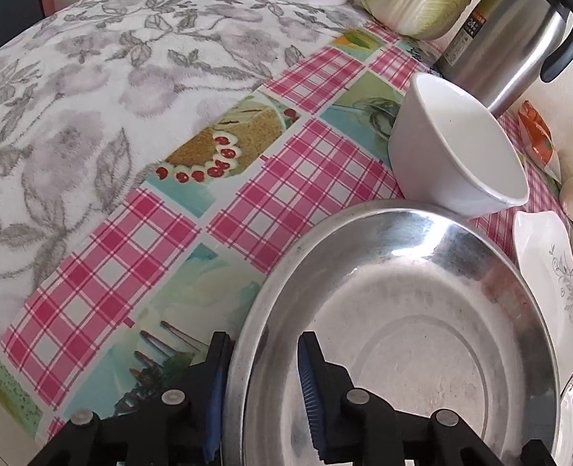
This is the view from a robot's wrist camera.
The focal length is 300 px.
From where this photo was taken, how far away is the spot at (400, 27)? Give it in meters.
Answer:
0.337
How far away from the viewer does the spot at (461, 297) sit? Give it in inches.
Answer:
7.0
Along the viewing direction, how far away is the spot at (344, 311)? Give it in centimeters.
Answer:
15.1
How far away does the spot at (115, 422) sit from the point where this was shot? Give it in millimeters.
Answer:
59
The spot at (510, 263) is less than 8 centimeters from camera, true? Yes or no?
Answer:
no
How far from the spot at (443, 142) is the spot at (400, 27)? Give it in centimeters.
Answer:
32.1
